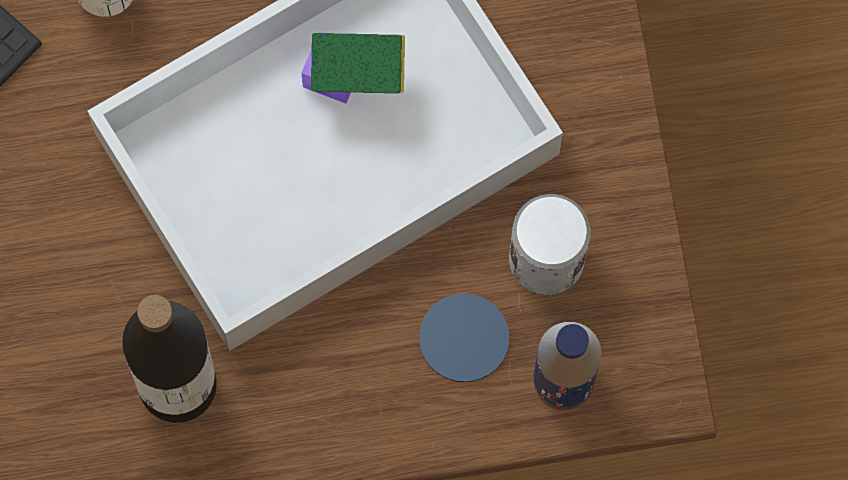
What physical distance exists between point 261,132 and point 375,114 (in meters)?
0.114

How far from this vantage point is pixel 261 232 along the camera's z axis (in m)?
3.149

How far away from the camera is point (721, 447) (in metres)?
3.906

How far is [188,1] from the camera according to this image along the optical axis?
3.213 metres

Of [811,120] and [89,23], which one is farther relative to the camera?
[811,120]

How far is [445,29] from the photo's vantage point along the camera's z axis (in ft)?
10.513

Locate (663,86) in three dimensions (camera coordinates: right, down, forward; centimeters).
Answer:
(30.0, -19.3, 402.4)

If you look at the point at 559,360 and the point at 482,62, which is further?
the point at 482,62

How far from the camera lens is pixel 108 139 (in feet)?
10.162

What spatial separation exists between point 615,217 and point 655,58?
0.905m

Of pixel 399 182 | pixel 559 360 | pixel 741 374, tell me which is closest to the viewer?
pixel 559 360

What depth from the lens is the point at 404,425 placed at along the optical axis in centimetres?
310.3

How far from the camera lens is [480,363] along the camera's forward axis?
10.221 feet

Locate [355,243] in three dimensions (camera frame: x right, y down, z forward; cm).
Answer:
(-6.6, 0.3, 307.2)

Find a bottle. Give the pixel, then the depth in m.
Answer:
(566,365), 2.971 m

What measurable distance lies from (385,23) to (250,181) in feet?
0.693

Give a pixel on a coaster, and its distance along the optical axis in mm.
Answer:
[464,337], 3122 mm

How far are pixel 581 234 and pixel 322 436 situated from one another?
0.321 m

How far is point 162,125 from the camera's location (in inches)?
125.06
